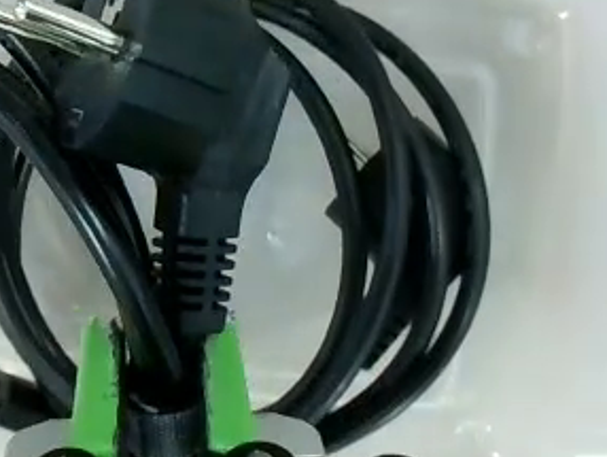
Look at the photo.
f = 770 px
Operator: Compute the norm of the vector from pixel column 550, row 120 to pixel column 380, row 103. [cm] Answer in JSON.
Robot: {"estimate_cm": 8.1}
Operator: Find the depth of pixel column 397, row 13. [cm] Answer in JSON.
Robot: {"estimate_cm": 22.5}
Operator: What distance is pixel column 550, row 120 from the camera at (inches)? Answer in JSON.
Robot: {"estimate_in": 9.3}
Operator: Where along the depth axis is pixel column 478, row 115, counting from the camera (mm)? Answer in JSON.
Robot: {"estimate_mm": 236}
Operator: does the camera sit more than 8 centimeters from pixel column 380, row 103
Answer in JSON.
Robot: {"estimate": true}
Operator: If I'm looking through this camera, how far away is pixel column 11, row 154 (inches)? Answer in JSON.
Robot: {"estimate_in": 8.3}
